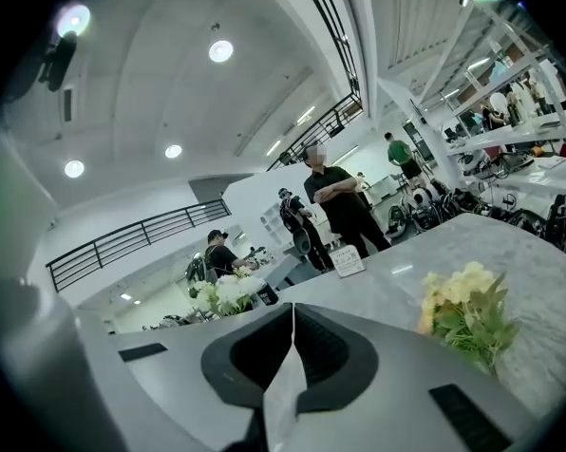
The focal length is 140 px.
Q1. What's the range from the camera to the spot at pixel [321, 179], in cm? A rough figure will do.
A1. 134 centimeters.

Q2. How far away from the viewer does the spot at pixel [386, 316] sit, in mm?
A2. 250 millimeters.

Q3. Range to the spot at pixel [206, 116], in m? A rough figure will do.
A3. 3.77 meters.

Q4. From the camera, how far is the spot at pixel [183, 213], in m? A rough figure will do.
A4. 4.32 meters.

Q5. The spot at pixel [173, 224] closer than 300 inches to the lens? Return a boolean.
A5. True

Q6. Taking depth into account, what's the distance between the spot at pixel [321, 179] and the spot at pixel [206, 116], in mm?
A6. 4855 millimeters.

